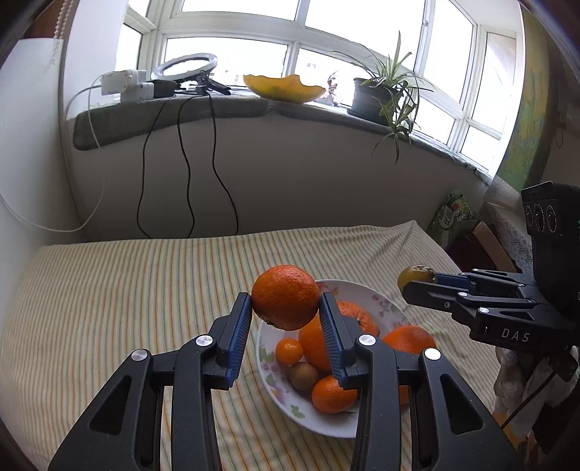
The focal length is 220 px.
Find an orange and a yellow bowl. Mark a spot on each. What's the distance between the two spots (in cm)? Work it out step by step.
Orange: at (285, 293), depth ≈ 10.8 cm
Yellow bowl: at (286, 89), depth ≈ 36.9 cm
Difference across the image ≈ 32.7 cm
Depth difference = 36.9 - 10.8 = 26.1 cm
Straight-line distance = √(difference across the image² + depth difference²) = √(32.7² + 26.1²) = 41.8 cm
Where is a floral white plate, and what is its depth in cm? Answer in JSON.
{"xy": [297, 406], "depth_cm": 14.6}
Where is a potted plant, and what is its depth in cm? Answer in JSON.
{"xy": [385, 99], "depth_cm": 39.9}
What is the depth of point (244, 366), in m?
0.192
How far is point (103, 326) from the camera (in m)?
0.177
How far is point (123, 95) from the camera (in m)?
0.299
